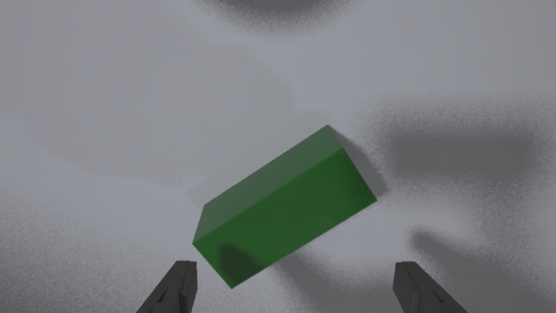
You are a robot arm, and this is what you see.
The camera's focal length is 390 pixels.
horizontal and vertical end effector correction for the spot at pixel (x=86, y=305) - Left 10.1 centimetres; down 5.7 centimetres.
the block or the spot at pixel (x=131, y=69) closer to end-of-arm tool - The block.
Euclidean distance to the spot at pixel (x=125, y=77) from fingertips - 10.5 centimetres.
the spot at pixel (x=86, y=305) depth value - 19.7 centimetres.
